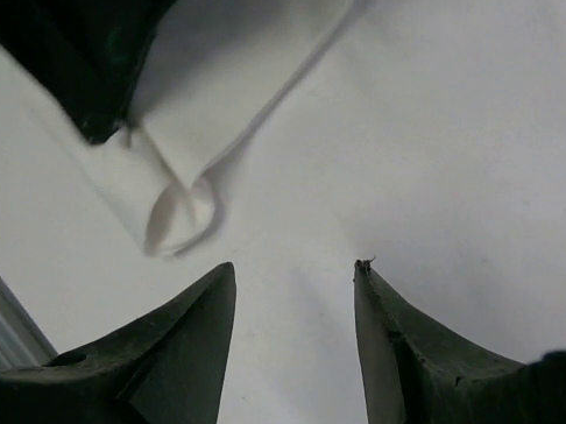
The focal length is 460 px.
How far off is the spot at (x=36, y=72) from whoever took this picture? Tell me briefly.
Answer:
19 cm.
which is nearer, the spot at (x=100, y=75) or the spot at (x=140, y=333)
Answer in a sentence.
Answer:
The spot at (x=140, y=333) is closer to the camera.
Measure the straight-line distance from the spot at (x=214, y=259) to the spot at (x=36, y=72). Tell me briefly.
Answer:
Looks like 12 cm.
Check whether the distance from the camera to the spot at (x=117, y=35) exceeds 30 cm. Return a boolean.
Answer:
False
